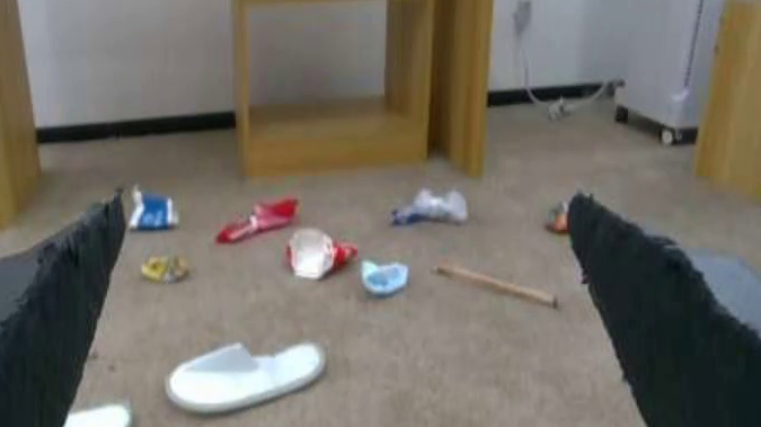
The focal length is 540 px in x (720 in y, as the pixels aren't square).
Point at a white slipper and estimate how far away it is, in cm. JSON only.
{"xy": [230, 380], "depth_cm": 87.0}
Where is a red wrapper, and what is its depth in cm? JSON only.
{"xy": [279, 213], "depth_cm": 137.0}
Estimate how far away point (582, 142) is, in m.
1.871
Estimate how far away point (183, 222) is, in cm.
141.1
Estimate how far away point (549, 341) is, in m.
0.979
